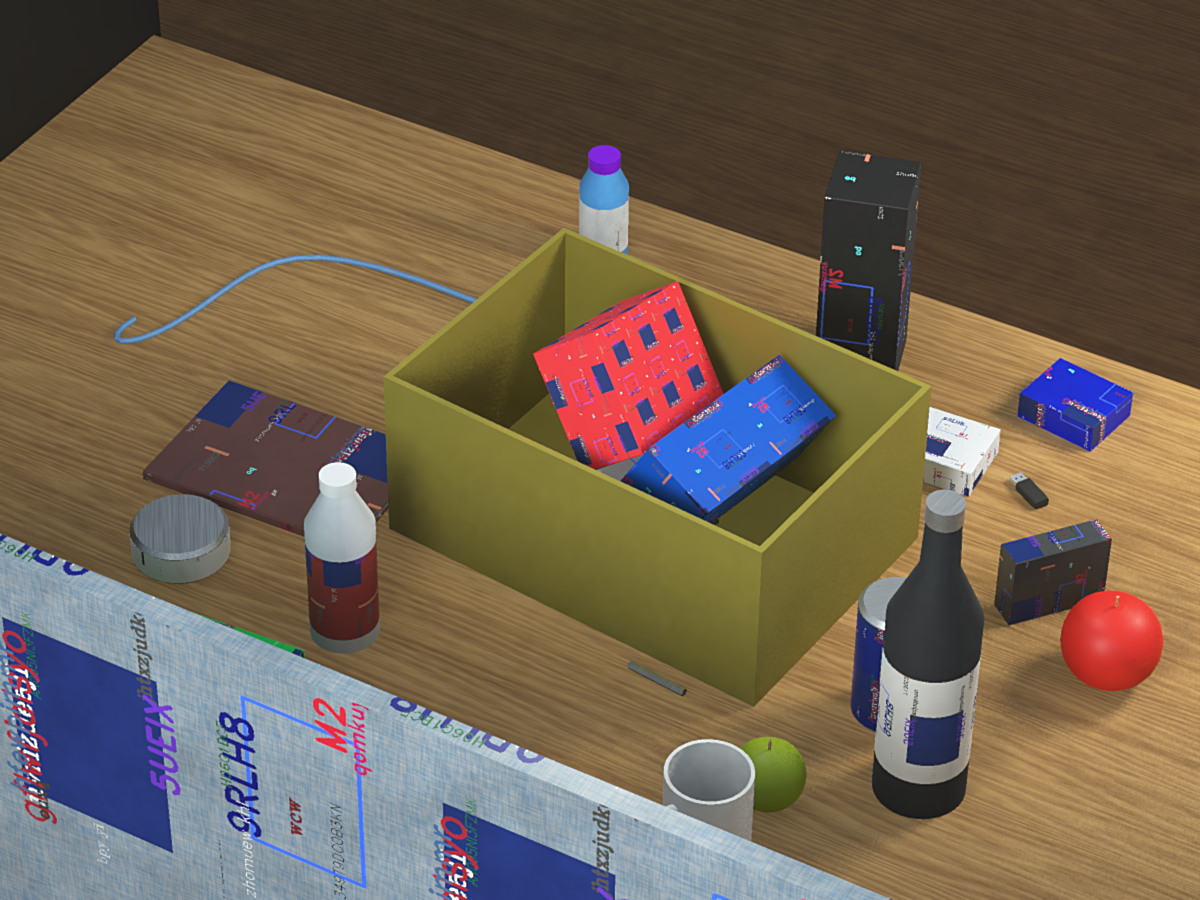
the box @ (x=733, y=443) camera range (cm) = 297
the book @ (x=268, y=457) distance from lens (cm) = 316
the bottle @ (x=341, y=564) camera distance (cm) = 291
